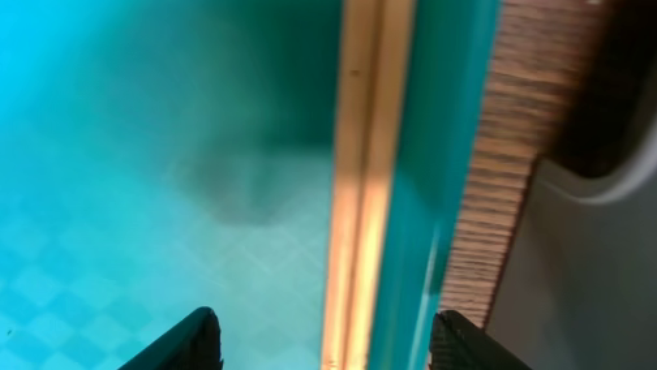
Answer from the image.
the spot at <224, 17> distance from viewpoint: 3.8 inches.
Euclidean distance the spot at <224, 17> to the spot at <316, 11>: 0.8 inches.
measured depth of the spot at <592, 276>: 3.4 inches.
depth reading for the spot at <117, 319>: 5.3 inches.
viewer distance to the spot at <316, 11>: 3.8 inches.
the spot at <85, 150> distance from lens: 4.4 inches.
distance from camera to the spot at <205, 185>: 4.5 inches.
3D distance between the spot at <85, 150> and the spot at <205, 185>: 1.3 inches.
